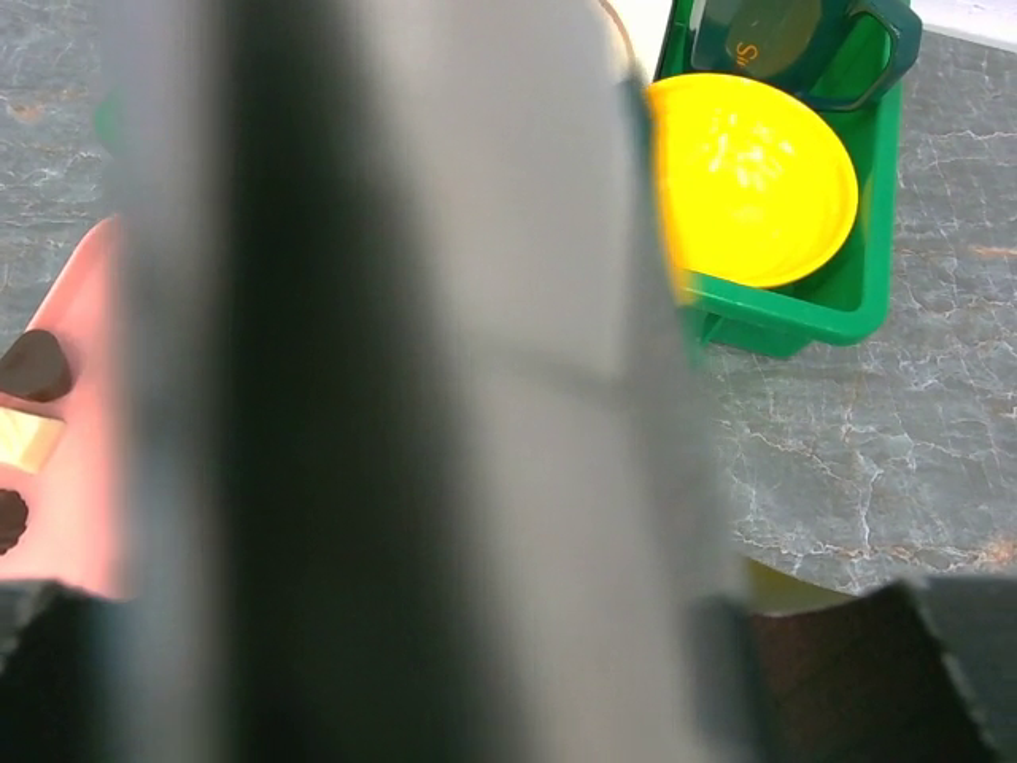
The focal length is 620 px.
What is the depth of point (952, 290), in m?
0.336
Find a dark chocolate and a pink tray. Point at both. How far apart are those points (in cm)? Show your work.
Dark chocolate: pixel (34, 366), depth ~ 28.7 cm
Pink tray: pixel (72, 544), depth ~ 27.7 cm
Gap across the image ~ 8.4 cm
Depth gap = 28.7 - 27.7 = 1.0 cm
Straight-line distance = sqrt(gap across the image**2 + depth gap**2) = sqrt(8.4**2 + 1.0**2) = 8.5 cm
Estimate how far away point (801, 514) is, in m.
0.290
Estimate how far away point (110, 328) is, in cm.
31.6
